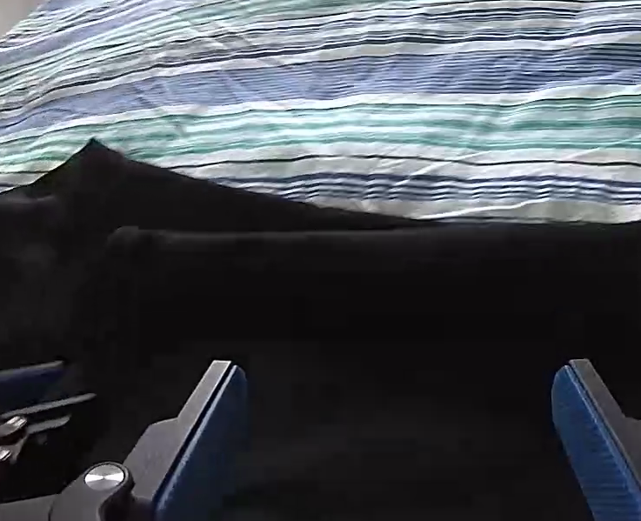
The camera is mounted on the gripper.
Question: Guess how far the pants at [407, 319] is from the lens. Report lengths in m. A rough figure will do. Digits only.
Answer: 0.21

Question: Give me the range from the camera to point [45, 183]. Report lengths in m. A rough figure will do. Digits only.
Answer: 0.38

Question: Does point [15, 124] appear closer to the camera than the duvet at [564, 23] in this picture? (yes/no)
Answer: no

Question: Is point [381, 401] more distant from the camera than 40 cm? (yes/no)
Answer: no

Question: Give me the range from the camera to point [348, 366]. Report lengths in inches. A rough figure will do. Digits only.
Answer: 8

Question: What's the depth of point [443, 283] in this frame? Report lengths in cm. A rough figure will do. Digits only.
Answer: 20

